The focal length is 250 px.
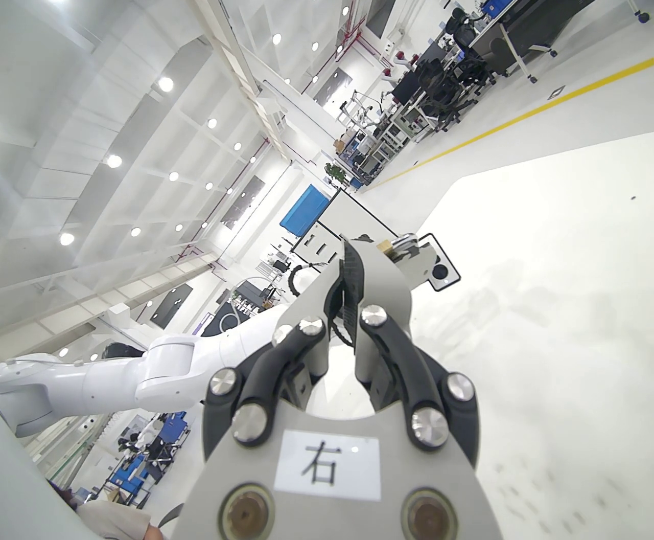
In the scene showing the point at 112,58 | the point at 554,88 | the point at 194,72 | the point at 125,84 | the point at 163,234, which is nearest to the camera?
the point at 554,88

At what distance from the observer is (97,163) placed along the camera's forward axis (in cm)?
306.8

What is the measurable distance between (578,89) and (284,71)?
5414 millimetres

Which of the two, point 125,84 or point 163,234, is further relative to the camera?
point 163,234

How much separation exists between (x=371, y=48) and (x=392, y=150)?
8.664 feet

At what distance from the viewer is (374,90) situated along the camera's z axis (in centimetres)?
617.2

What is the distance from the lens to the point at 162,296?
579.0cm

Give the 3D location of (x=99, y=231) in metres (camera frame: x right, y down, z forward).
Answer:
(-3.995, -0.378, 3.845)

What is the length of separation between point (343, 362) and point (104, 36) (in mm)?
3926

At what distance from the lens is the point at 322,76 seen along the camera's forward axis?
20.250 feet

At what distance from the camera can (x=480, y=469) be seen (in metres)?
0.20

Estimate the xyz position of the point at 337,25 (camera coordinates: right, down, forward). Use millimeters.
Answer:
(95, -5328, 5432)

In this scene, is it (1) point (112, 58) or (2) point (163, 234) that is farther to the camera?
(2) point (163, 234)

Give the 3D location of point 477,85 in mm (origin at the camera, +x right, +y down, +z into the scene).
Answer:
(2377, -2784, 3889)

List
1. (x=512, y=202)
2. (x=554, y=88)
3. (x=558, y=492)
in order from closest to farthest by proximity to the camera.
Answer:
1. (x=558, y=492)
2. (x=512, y=202)
3. (x=554, y=88)

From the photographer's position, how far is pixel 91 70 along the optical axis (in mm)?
2339

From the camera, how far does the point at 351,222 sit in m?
2.37

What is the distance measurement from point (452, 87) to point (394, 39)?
2895 mm

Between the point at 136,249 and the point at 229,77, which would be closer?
the point at 229,77

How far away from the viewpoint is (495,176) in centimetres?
46.7

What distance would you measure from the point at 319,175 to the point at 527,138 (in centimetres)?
518.2

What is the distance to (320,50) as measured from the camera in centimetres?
571.9

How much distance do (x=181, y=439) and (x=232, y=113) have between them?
6.72 metres
